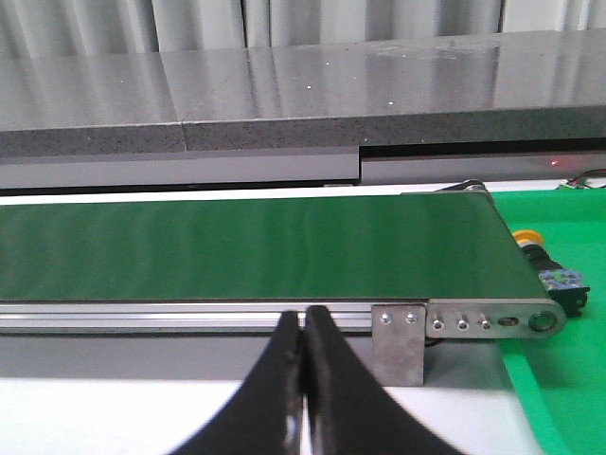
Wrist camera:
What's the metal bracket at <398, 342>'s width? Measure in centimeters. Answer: 3.3 centimeters
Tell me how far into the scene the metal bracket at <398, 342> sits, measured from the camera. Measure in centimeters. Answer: 29.7 centimeters
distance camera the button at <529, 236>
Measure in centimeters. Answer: 39.4 centimeters
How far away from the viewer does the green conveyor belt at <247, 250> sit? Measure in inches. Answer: 13.9 inches
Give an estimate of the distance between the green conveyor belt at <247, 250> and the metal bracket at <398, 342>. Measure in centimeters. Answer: 13.0 centimeters
